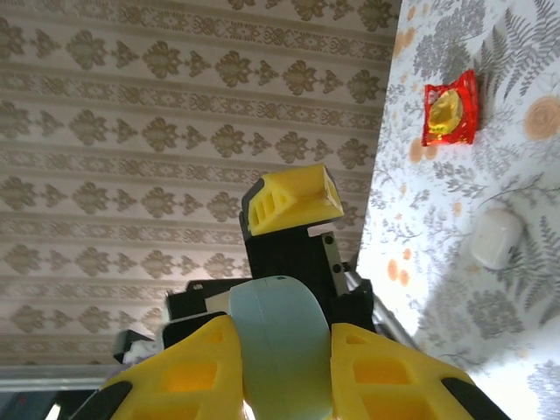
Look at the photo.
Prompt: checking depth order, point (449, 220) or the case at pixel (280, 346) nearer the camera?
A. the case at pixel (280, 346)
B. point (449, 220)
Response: A. the case at pixel (280, 346)

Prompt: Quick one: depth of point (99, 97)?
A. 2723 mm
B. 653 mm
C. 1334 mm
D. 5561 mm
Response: B. 653 mm

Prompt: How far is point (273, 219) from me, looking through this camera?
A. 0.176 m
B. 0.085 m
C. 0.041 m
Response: A. 0.176 m

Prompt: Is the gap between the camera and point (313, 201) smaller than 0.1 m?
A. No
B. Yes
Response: A. No

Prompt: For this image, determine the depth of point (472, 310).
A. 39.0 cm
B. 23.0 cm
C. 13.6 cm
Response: A. 39.0 cm

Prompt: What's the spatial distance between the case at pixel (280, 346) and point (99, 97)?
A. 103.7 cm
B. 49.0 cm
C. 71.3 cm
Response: C. 71.3 cm

